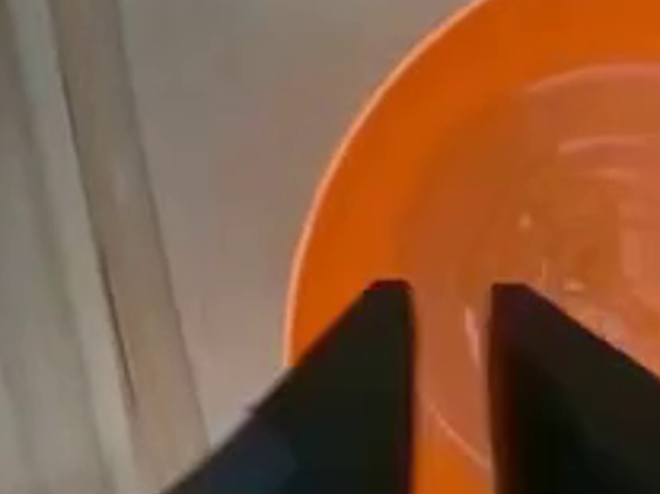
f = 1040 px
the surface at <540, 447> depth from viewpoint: 8.4 centimeters
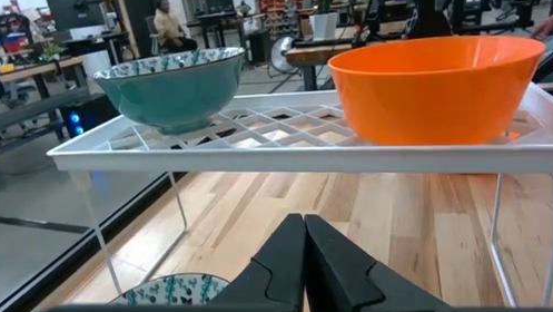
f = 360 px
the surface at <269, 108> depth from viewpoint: 33.2 centimeters
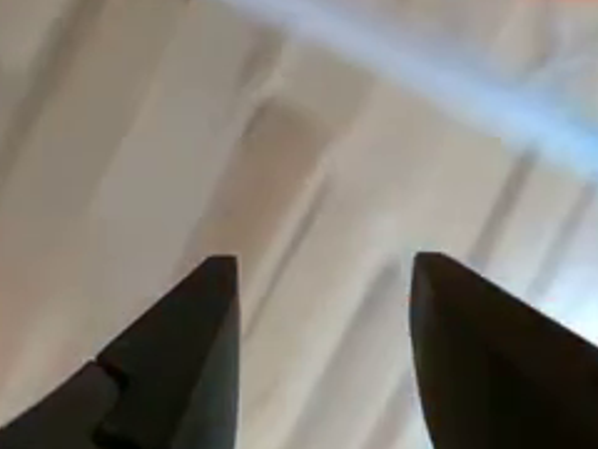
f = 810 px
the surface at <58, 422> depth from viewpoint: 6.3 centimeters
